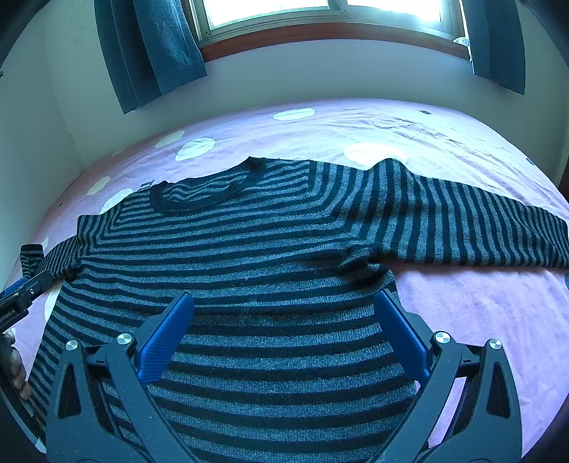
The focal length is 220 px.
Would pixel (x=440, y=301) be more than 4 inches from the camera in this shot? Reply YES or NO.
YES.
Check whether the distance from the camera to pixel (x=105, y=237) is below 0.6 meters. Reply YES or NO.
YES.
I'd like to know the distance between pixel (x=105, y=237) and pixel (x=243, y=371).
286 millimeters.
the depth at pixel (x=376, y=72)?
553 millimeters.
